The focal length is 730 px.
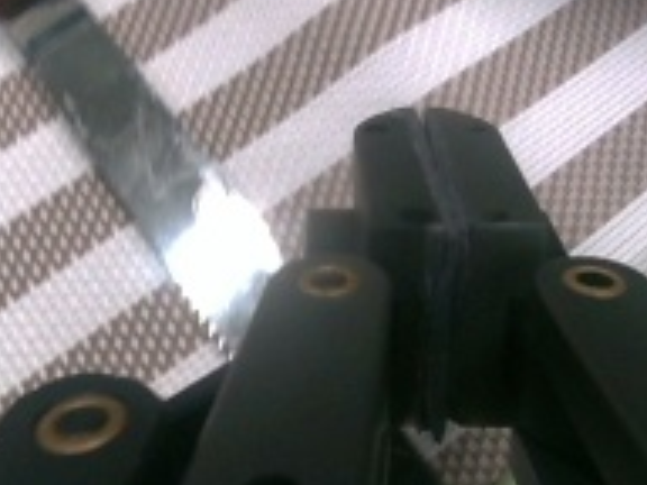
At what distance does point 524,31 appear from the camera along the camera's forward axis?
0.12 metres

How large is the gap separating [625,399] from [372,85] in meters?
0.07

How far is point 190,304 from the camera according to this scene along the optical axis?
0.11 m

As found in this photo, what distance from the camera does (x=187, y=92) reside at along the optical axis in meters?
0.12

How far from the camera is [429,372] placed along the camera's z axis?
0.09 metres

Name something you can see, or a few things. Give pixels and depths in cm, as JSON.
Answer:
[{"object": "wooden-handled knife", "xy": [129, 139], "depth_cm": 12.0}]

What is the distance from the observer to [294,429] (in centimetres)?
6.0

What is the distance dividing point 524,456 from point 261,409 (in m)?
0.04

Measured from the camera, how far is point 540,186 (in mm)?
116

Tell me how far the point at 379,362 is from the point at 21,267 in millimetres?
70

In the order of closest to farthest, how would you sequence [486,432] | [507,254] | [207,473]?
[207,473] → [507,254] → [486,432]

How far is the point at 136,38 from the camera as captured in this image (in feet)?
0.41

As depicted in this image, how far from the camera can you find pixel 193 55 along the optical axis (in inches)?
4.90

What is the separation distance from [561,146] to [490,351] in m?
0.05

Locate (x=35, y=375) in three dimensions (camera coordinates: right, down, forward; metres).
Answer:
(-0.042, 0.020, 0.110)

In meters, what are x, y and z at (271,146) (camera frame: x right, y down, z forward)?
(-0.008, -0.016, 0.119)

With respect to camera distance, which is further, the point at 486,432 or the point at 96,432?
the point at 486,432

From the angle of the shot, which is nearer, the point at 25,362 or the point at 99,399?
the point at 99,399
